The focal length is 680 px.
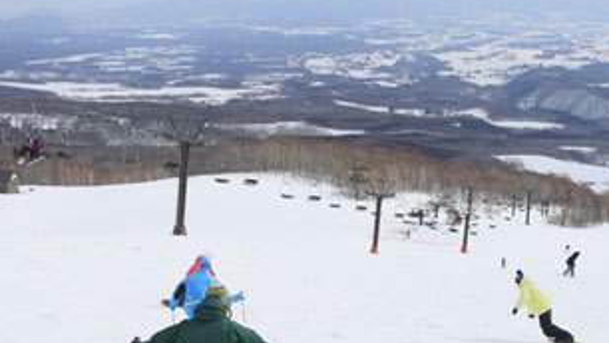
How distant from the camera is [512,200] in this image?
271 ft

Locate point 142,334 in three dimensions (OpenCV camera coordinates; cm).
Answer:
(-257, 257, 1046)

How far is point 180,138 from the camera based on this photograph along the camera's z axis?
27660 mm

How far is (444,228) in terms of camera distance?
55.6 m

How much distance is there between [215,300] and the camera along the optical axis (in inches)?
202

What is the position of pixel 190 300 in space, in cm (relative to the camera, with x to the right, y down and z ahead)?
(-133, 149, 777)

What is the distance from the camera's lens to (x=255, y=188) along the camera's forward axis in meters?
51.8

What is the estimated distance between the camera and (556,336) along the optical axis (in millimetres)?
11411

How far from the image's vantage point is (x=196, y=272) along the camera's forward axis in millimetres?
8048

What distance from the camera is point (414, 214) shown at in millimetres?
55187

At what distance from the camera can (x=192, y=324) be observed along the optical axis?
5.13m
